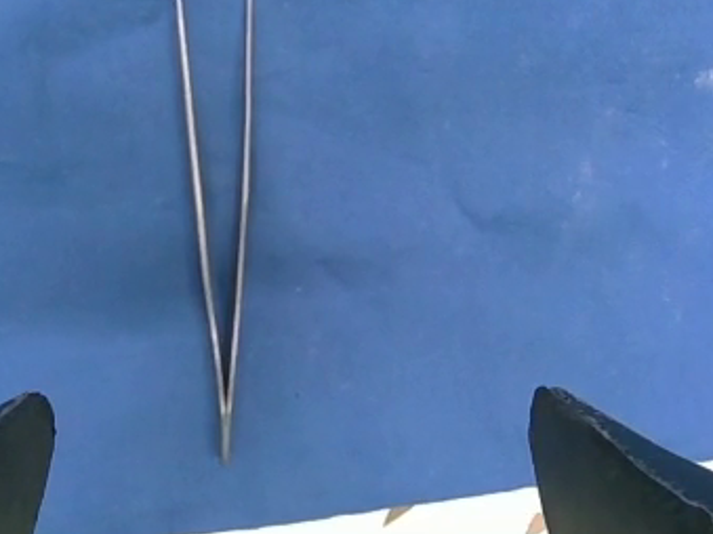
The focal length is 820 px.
Prompt: What depth does the camera see pixel column 91, row 310 at?
Response: 0.217 m

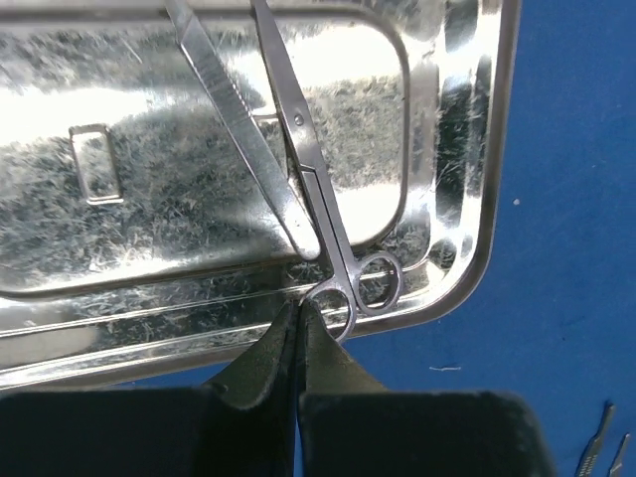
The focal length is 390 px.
Prompt: What depth does the camera see pixel column 183, row 67 at?
Response: 0.127 m

